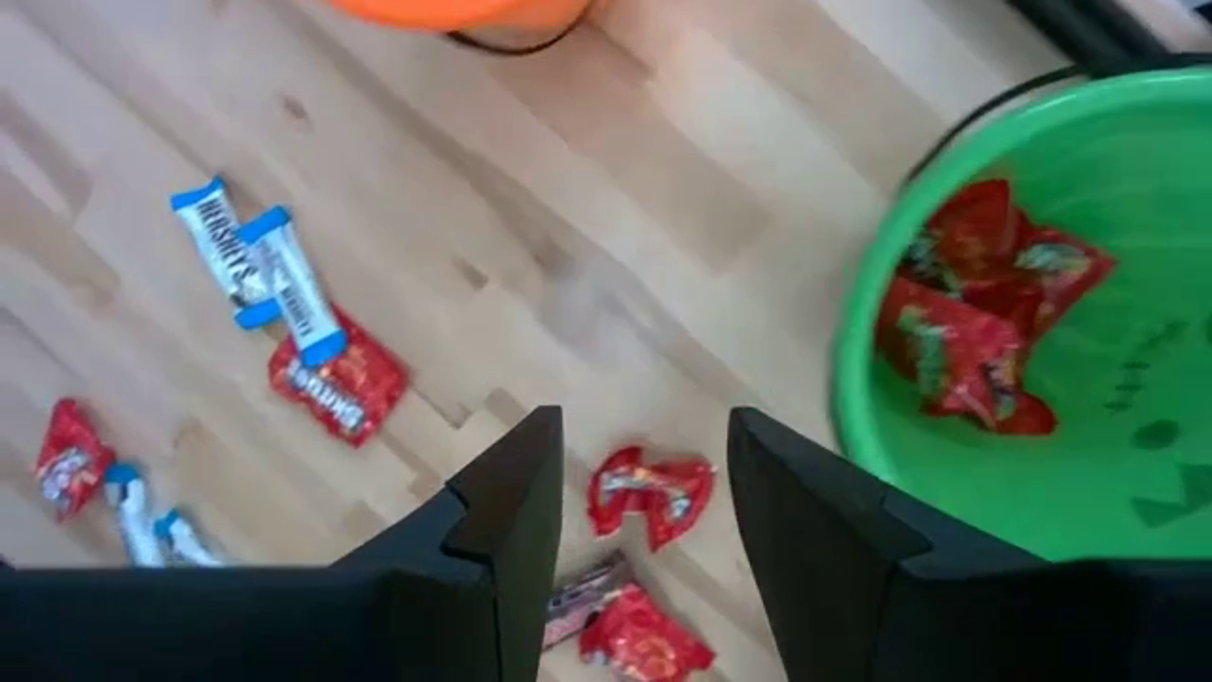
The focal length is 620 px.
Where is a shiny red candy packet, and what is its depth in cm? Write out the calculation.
Pixel: (72, 457)
Endpoints: (39, 476), (97, 437)
Size in the image = sqrt((97 - 39)^2 + (476 - 437)^2) = 70 px
Physical size: about 5.1 cm
Depth = focal length * physical size / size in the image = 620 * 5.1 / 70 = 45.2 cm
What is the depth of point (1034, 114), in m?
0.175
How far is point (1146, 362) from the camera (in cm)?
26.1
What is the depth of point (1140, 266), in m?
0.264
